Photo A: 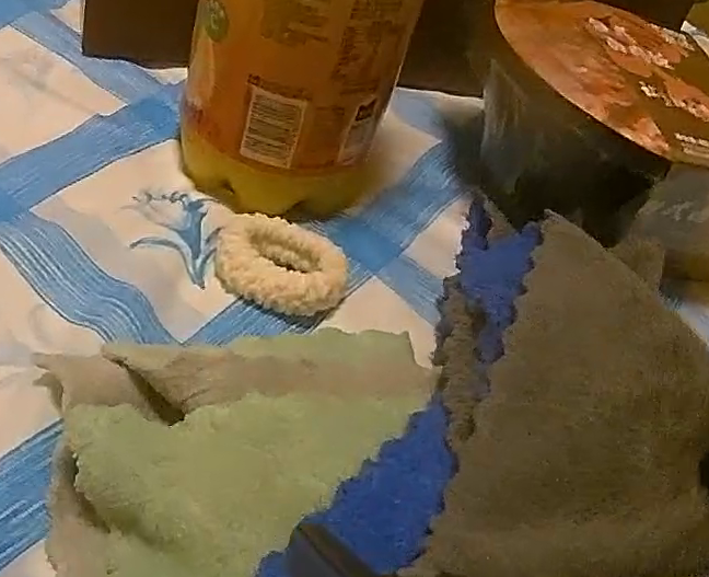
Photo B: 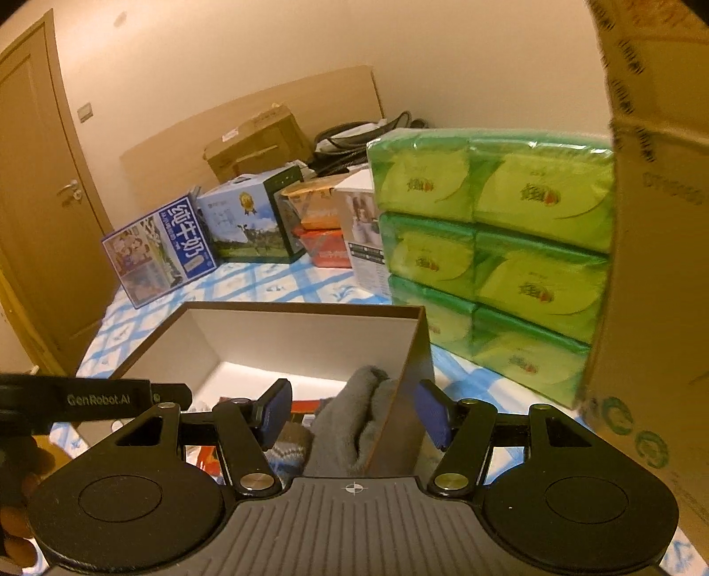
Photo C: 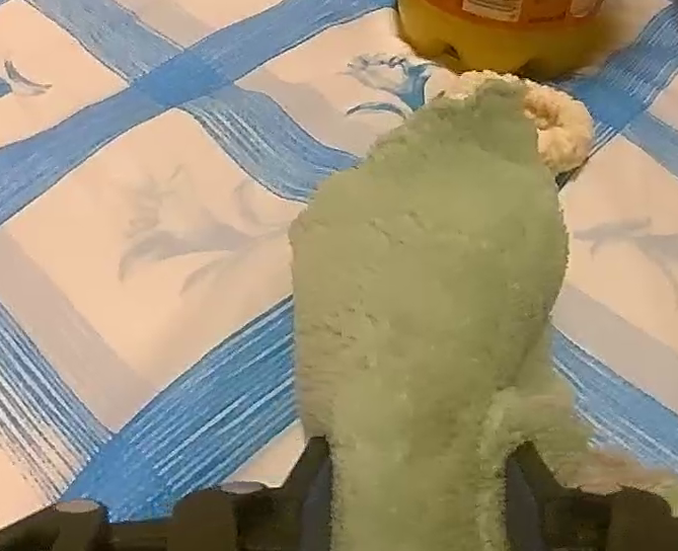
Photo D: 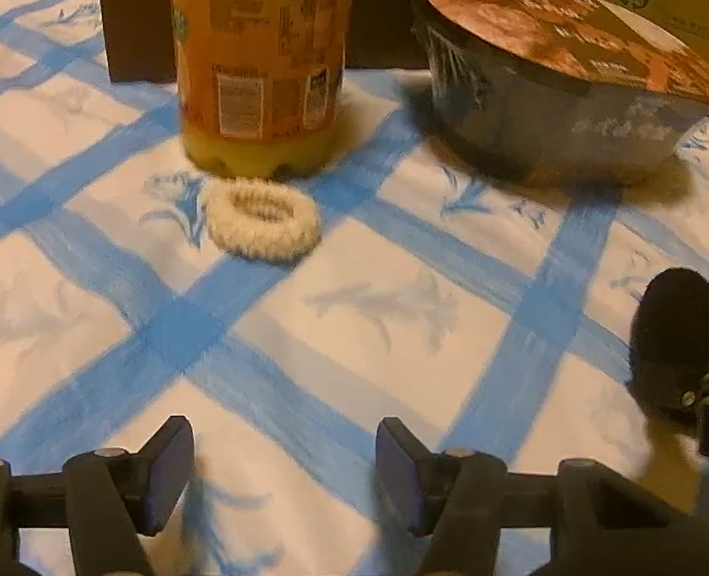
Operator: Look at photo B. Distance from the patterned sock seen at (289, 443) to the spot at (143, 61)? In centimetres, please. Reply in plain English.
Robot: 183.0 cm
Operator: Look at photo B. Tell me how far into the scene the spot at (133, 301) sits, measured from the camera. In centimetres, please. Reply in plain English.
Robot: 78.8 cm.
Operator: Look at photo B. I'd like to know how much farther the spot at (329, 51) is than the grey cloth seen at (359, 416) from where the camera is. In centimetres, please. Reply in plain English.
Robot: 104.5 cm more distance.
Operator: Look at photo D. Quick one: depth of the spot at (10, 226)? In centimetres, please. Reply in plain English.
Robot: 22.6 cm.
